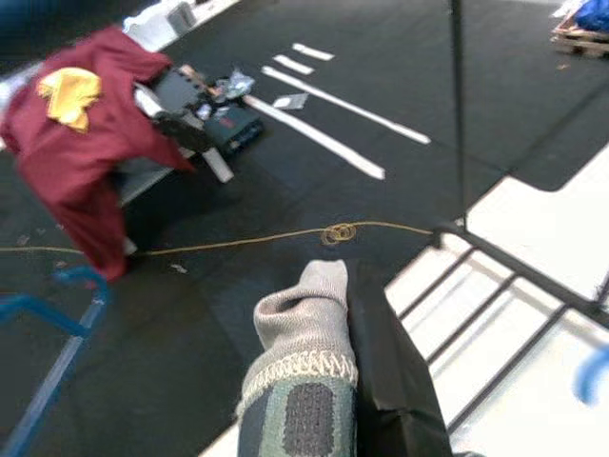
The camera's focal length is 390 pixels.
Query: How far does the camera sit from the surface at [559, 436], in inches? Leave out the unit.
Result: 28.5
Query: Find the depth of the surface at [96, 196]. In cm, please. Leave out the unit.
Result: 106.3
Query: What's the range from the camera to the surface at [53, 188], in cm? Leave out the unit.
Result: 102.8
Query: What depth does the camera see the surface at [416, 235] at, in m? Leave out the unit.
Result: 1.046
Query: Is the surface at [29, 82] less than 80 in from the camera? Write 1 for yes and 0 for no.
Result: 1
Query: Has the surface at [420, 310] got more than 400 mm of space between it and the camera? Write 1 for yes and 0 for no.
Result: 1
